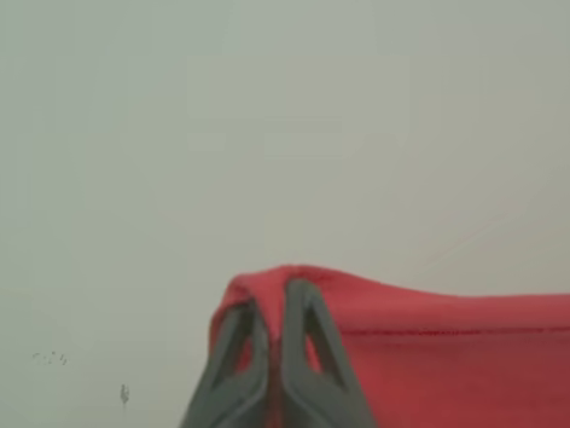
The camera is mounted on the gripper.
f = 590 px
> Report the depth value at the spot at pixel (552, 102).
I'd say 0.414 m.
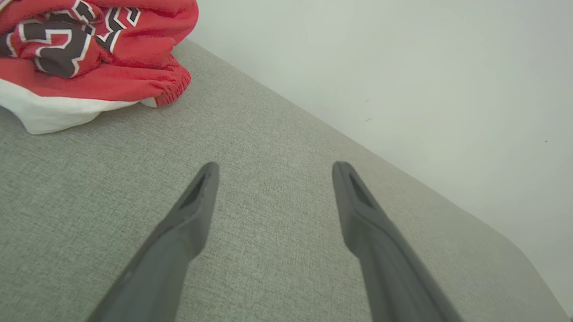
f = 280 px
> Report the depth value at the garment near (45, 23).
I'd say 0.178 m.
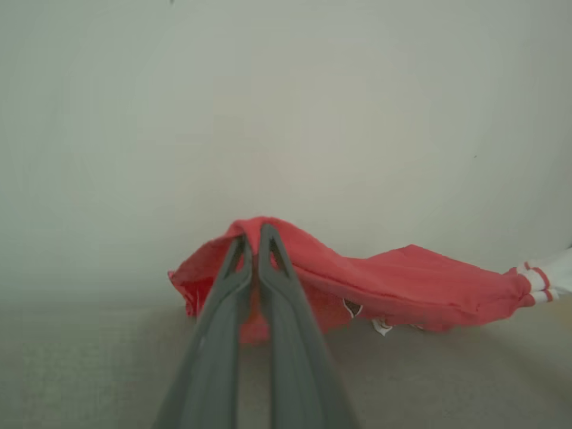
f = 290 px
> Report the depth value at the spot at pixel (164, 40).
I'd say 0.258 m.
